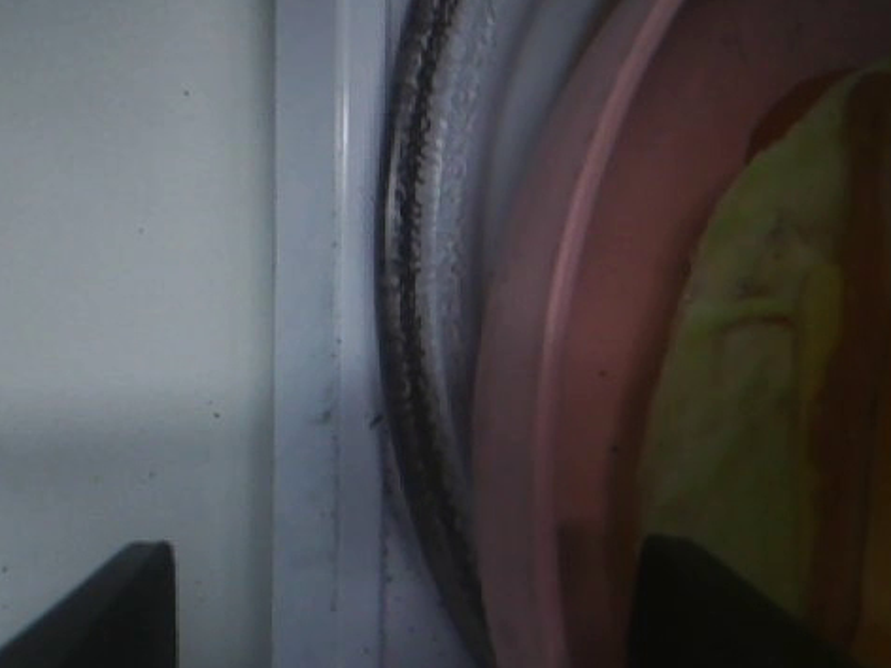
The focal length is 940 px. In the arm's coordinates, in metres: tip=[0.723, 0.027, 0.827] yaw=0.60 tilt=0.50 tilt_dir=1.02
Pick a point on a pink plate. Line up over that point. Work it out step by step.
Pink plate: at (722, 27)
Spot straight below the gripper: (275, 502)
Error right in the picture ≈ 0.076 m
Error up in the picture ≈ 0.083 m
Picture right, in the arm's axes = (cos(yaw), sin(yaw)) = (cos(0.60), sin(0.60)) = (0.825, 0.565)
Picture up, in the arm's axes = (-sin(yaw), cos(yaw)) = (-0.565, 0.825)
Move = error right × picture right + error up × picture up = 0.076 × (0.825, 0.565) + 0.083 × (-0.565, 0.825) = (0.016, 0.111) m
Target = tip + move = (0.723, 0.027) + (0.016, 0.111) = (0.739, 0.138) m
Distance to move = √(0.016² + 0.111²) = 0.112 m
Lined up already (within 0.02 m)? 0.112 ≥ 0.02, so no
